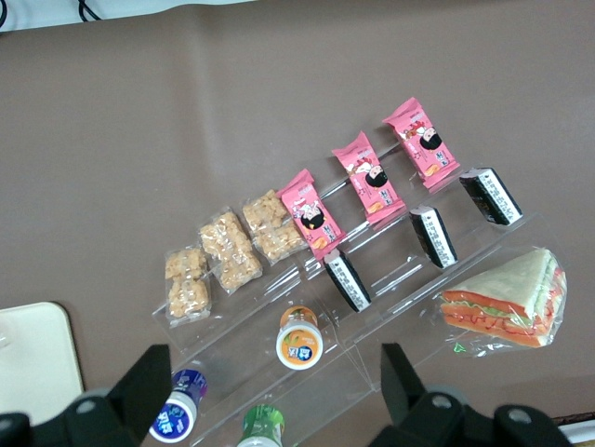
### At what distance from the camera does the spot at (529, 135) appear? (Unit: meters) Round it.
0.57 m

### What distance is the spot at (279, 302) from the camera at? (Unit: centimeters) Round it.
58 cm

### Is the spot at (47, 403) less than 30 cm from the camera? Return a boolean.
False

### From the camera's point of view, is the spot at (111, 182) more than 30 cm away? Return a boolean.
True

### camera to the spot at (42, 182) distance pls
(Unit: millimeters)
576 mm

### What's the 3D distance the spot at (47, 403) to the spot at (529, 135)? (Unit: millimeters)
905 mm

